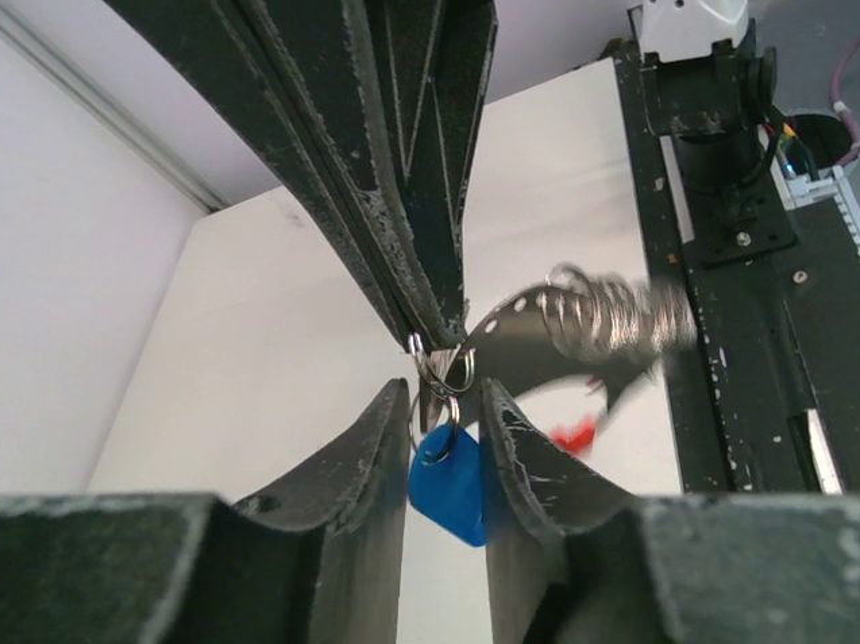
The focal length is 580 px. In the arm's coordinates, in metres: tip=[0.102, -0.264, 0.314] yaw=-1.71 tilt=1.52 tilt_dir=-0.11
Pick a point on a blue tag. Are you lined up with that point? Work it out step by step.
Blue tag: at (444, 485)
Spot straight below the gripper: (670, 600)
Error right in the image: about 0.003 m
Error up in the image: about -0.027 m (measured in the arm's xy plane; from this camera angle, the point appears above the landing spot)
Image right, in the arm's axes = (cos(yaw), sin(yaw)) = (cos(-1.71), sin(-1.71)) = (-0.139, -0.990)
Image up, in the arm's axes = (-sin(yaw), cos(yaw)) = (0.990, -0.139)
Move = error right * image right + error up * image up = 0.003 * (-0.139, -0.990) + (-0.027) * (0.990, -0.139) = (-0.027, 0.001) m
New position = tip + move = (0.102, -0.264) + (-0.027, 0.001) = (0.075, -0.263) m
Distance to move = sqrt((-0.027)^2 + 0.001^2) = 0.027 m
Lined up (within 0.02 m)? 0.027 >= 0.02, so no
